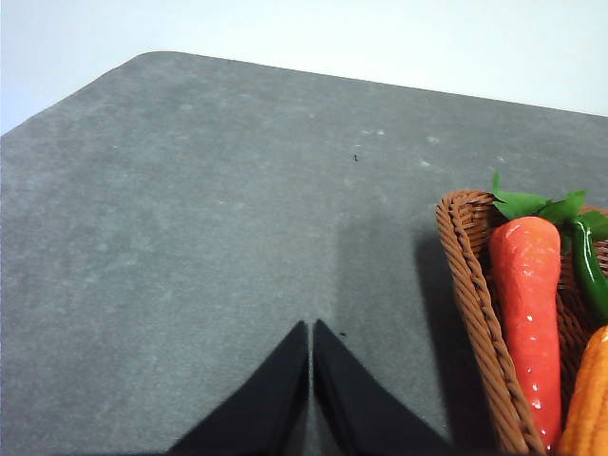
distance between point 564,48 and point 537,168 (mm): 279
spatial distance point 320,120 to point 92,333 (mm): 390
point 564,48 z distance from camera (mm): 664
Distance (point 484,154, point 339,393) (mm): 502
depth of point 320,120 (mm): 557
